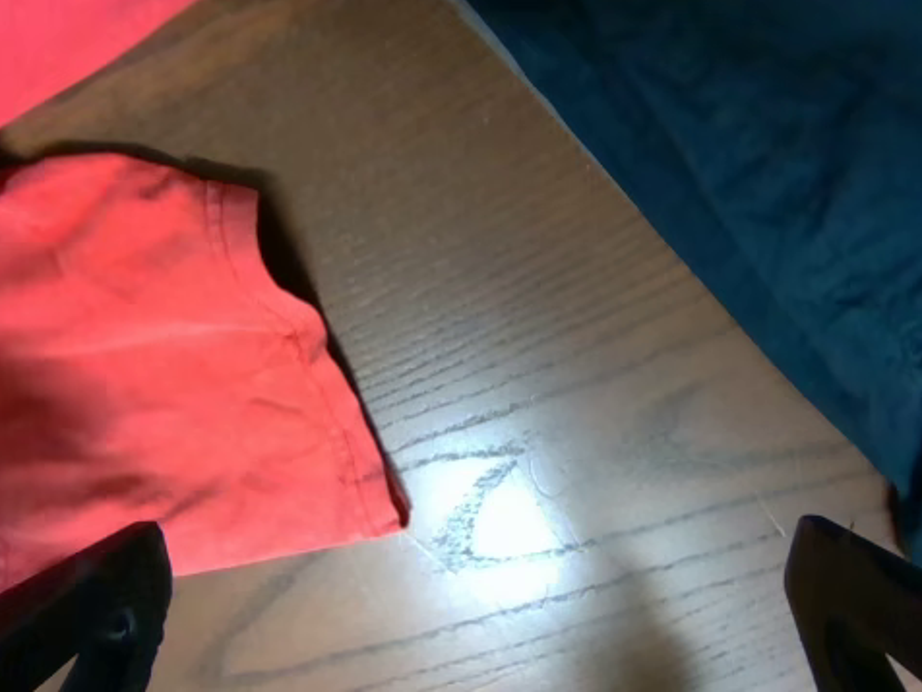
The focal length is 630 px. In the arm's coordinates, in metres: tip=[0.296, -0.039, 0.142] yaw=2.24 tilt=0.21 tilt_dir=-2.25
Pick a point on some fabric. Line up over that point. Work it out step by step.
Fabric: at (841, 138)
Spot straight below the gripper: (493, 340)
Offset right in the picture ≈ 0.112 m
Offset up in the picture ≈ 0.074 m
Picture right, in the arm's axes = (cos(yaw), sin(yaw)) = (cos(2.24), sin(2.24)) = (-0.620, 0.784)
Picture up, in the arm's axes = (-sin(yaw), cos(yaw)) = (-0.784, -0.620)
Move = offset right * picture right + offset up * picture up = 0.112 * (-0.620, 0.784) + 0.074 * (-0.784, -0.620) = (-0.127, 0.042) m
Goal = tip + move = (0.296, -0.039) + (-0.127, 0.042) = (0.169, 0.003) m
Length of the move = sqrt((-0.127)^2 + 0.042^2) = 0.134 m
Lined up to begin with (within 0.02 m)? 0.134 >= 0.02, so no
